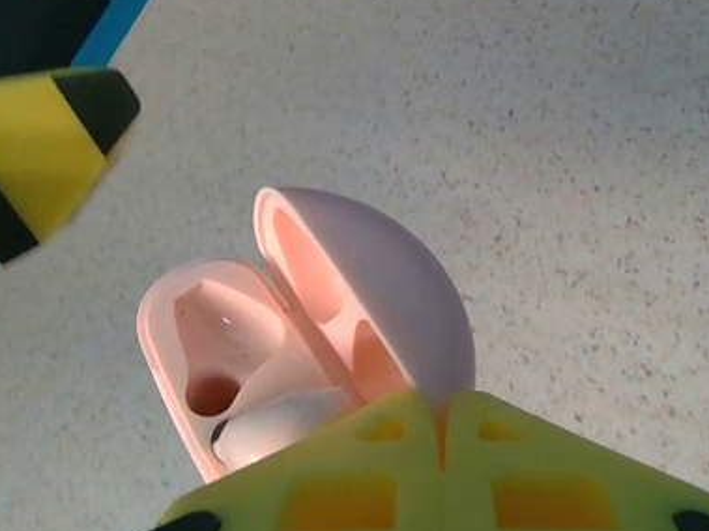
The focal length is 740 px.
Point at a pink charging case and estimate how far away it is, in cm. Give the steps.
Location: (266, 354)
Edges: (150, 364), (440, 265)
Apparent span = sqrt((440 - 150)^2 + (364 - 265)^2) = 306 px
Physical span: about 4.5 cm
Depth = focal length * physical span / apparent span = 740 * 4.5 / 306 = 10.9 cm
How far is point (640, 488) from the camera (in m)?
0.067
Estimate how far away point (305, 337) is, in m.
0.108
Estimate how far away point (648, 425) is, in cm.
34.3
